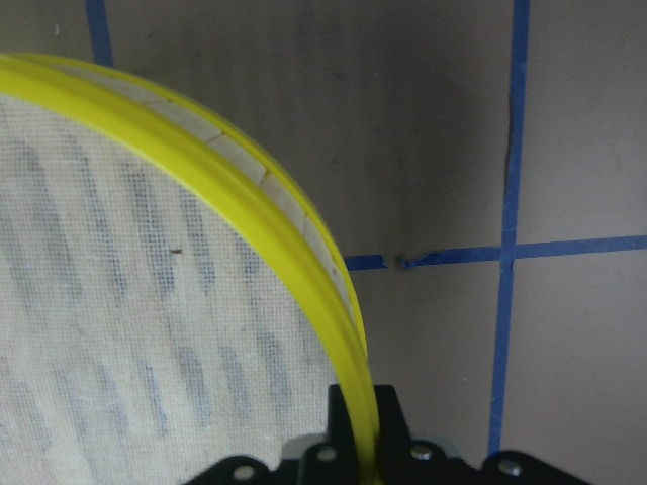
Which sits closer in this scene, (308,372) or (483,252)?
(308,372)

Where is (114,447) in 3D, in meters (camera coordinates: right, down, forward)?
(-0.085, 0.083, 0.185)

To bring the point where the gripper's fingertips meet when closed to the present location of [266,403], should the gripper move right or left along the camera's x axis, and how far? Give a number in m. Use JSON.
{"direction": "left", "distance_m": 0.033}

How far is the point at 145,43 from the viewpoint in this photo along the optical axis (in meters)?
0.255

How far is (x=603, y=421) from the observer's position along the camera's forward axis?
0.359 m

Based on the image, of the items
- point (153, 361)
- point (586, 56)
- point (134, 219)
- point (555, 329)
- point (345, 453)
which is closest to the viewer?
point (345, 453)

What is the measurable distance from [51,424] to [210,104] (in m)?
0.178

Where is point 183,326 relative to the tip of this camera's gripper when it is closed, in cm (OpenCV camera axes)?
(-6.2, -2.9, 0.4)

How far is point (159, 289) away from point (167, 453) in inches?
2.80

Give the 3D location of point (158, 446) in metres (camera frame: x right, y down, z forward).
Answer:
(-0.067, 0.081, 0.182)

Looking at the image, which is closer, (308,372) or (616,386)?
(308,372)

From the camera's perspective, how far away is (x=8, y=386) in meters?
0.177

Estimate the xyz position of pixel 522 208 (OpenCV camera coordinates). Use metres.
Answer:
(0.126, -0.020, 0.305)

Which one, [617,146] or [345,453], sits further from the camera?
[617,146]

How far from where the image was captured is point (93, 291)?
0.170m

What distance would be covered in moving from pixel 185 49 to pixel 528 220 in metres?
0.236

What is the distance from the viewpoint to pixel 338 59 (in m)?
0.268

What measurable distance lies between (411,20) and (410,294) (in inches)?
6.65

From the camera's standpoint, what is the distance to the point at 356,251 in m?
0.301

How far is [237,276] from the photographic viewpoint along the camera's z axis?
0.151 meters

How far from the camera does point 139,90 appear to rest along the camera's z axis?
0.117 metres

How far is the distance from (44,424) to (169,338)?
0.071m

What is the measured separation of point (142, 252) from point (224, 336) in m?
0.040

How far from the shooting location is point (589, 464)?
0.369 metres

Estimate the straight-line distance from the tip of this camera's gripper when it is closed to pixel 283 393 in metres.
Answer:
0.028

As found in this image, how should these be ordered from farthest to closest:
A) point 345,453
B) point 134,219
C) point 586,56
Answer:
point 586,56 → point 134,219 → point 345,453

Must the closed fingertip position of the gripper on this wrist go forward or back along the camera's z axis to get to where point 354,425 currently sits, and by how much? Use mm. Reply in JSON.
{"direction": "back", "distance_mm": 37}
